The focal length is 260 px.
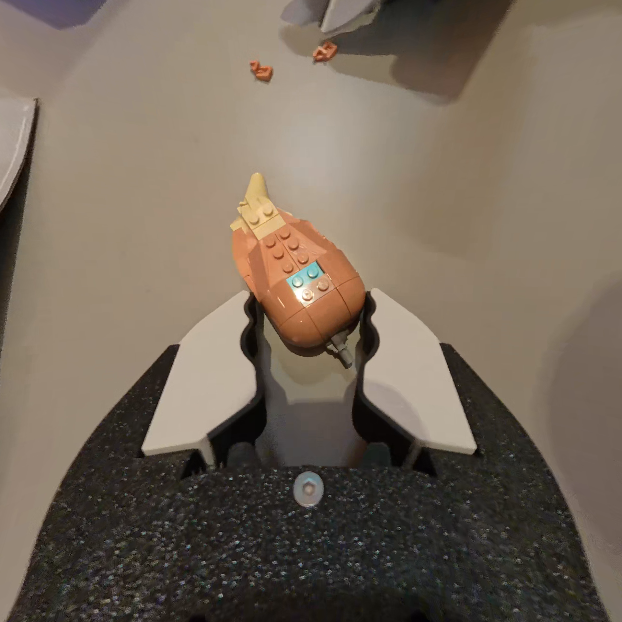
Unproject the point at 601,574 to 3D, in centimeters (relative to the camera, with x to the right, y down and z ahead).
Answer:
(13.6, 12.4, 12.2)

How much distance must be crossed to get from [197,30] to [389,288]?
0.712ft

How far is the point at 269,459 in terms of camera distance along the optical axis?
0.435ft

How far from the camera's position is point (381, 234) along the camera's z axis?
0.152 m

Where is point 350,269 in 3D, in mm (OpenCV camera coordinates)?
(18, -19, 120)

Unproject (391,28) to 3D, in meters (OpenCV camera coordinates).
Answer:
(0.054, -0.190, 0.176)

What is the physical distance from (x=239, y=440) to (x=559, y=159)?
0.753 ft

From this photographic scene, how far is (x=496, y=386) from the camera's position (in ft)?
0.450

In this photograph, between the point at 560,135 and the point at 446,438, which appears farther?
the point at 560,135

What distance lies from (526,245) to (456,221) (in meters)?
0.042

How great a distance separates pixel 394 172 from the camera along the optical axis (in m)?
0.159

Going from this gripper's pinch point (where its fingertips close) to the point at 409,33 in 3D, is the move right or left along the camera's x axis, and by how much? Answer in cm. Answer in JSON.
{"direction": "right", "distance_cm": 6.7}

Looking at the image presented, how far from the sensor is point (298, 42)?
0.175 m

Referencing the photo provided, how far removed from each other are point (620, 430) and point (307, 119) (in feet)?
0.803

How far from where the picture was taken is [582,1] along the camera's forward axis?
17.7cm

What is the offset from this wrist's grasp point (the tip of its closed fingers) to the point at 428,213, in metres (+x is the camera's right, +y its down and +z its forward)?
(0.070, -0.049, 0.010)

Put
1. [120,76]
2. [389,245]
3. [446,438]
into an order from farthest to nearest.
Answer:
[120,76] → [389,245] → [446,438]

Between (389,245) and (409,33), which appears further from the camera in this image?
(409,33)

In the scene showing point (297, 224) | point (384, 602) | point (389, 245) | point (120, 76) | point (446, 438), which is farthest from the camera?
point (120, 76)

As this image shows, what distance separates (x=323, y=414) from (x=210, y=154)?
0.168 m

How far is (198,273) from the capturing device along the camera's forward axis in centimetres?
14.9

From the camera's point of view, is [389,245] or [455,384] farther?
[389,245]

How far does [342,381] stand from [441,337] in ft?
0.194

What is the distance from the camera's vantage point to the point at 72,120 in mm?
166

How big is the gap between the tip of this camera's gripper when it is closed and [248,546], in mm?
112

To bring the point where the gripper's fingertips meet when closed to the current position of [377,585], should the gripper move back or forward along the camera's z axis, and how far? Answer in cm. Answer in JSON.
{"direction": "back", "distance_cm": 10.5}

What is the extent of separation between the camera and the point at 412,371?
0.263 feet
